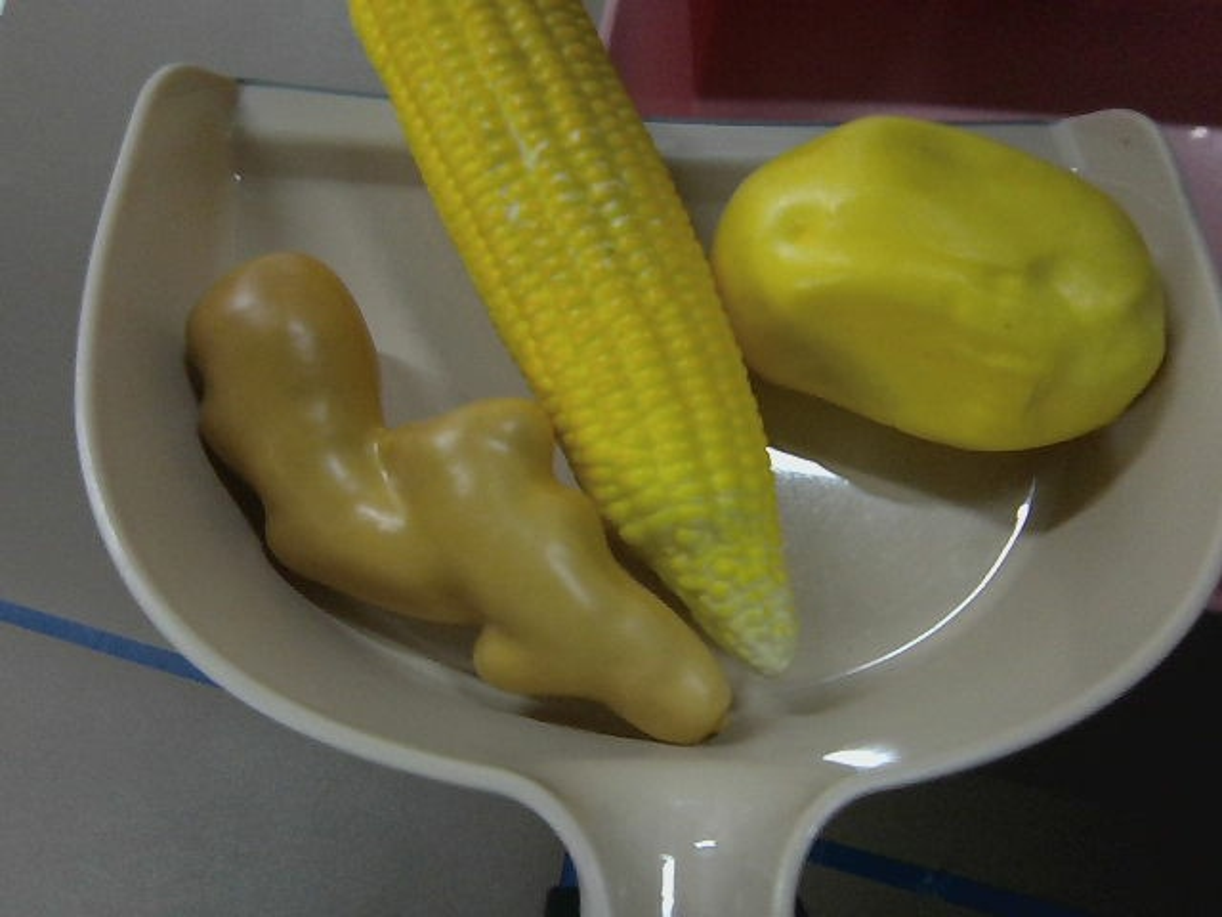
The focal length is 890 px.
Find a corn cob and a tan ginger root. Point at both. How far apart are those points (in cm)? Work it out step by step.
Corn cob: pixel (545, 172), depth: about 17.7 cm
Tan ginger root: pixel (443, 516), depth: about 16.4 cm
Offset across the image: about 7.0 cm
Depth offset = 17.7 - 16.4 = 1.3 cm
Total distance = sqrt(offset across the image^2 + depth offset^2) = sqrt(7.0^2 + 1.3^2) = 7.1 cm
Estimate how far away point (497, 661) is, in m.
0.165
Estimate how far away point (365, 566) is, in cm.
16.8
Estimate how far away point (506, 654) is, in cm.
16.3
